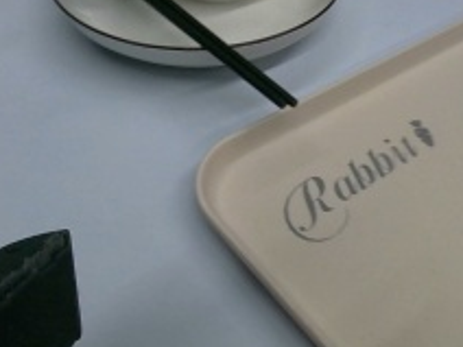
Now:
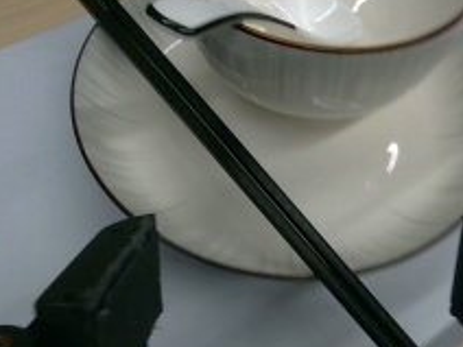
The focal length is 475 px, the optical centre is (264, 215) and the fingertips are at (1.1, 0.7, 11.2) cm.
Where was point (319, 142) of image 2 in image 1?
[227, 13]
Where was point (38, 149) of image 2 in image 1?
[25, 27]
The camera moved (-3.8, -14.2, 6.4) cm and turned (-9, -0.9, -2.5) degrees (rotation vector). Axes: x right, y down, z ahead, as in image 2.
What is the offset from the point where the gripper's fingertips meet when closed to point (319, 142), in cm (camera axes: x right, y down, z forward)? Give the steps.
In image 1: (227, 13)
Lens distortion: small
Without the rotation = (227, 13) rotated by (9, 0.9, 2.5) degrees = (243, -83)
Shift in y = -83 - 142 = -225 px
Pixels from centre = -83 - 215 = -298 px
Depth = (focal length * move down - pixels from centre * move ahead) / shift = (475 * (-14.2) - (-298) * 6.4) / (-225) = (-6745 - (-1907.2)) / (-225) = -4837.8 / (-225) = 21.5 cm
Right of the camera = (x - centre x) * depth / focal length = (319 - 264) * 21.5 / 475 = 2.5 cm
Down from the camera = (y - centre y) * depth / focal length = (142 - 215) * 21.5 / 475 = -3.3 cm
From the fingertips = (right, down, depth) - fingertips = (2.5, -3.3, 21.5) - (1.1, 0.7, 11.2) = (1.4, -4.0, 10.3) cm
Would closing now pinch that exact spot? no
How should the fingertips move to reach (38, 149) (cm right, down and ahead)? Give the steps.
In image 1: (25, 27)
Lens distortion: small
Without the rotation = (25, 27) rotated by (9, 0.9, 2.5) degrees = (26, -75)
Shift in y = -75 - 149 = -224 px
Pixels from centre = -75 - 215 = -290 px
Depth = (focal length * move down - pixels from centre * move ahead) / shift = (475 * (-14.2) - (-290) * 6.4) / (-224) = (-6745 - (-1856)) / (-224) = -4889 / (-224) = 21.8 cm
Right of the camera = (x - centre x) * depth / focal length = (38 - 264) * 21.8 / 475 = -10.4 cm
Down from the camera = (y - centre y) * depth / focal length = (149 - 215) * 21.8 / 475 = -3.0 cm
From the fingertips = (right, down, depth) - fingertips = (-10.4, -3.0, 21.8) - (1.1, 0.7, 11.2) = (-11.5, -3.7, 10.6) cm
Would closing now pinch that exact spot? no
